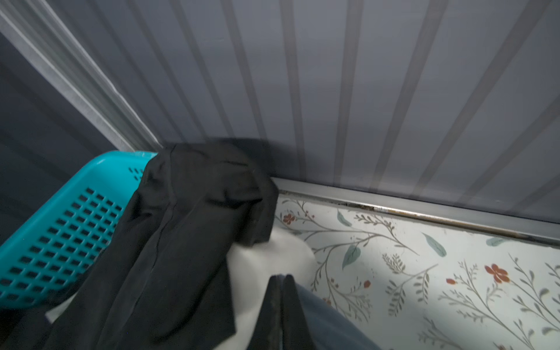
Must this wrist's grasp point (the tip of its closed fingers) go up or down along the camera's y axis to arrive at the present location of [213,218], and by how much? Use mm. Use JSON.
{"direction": "up", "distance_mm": 22}

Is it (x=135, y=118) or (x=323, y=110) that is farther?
(x=135, y=118)

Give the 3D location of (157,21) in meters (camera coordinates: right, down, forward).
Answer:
(-0.133, -0.157, 0.213)

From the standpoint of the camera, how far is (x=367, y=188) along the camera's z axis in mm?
315

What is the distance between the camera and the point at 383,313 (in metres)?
0.207

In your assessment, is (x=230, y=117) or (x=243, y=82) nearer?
(x=243, y=82)

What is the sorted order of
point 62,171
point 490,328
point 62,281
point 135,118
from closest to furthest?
point 490,328
point 62,281
point 62,171
point 135,118

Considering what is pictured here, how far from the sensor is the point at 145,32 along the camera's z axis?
22.7 cm

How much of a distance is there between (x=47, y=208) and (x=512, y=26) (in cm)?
45.8

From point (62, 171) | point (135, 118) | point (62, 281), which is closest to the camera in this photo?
point (62, 281)

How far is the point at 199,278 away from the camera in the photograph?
113 mm

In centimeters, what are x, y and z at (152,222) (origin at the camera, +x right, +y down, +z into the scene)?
(-12.9, 4.5, 19.8)

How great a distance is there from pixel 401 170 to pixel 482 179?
0.282 ft

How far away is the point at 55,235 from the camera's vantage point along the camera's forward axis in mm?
230

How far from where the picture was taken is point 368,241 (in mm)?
251

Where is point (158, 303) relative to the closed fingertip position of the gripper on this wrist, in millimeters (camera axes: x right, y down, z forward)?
(-65, 13, 11)

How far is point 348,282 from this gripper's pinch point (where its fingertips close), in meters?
0.170

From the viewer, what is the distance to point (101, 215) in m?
0.270

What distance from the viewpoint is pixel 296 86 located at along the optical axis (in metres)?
0.221

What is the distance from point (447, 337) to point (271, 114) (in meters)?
0.290

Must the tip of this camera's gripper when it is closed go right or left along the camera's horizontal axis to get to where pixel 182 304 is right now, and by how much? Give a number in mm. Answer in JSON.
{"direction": "left", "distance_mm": 50}

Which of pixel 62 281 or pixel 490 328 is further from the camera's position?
pixel 62 281

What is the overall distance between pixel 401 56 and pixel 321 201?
194mm

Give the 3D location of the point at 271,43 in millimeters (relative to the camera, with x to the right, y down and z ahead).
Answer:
(-9, -123, 195)

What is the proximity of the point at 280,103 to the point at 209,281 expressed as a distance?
0.196 m

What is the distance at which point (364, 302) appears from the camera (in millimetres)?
215

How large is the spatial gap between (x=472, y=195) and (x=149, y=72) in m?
0.463
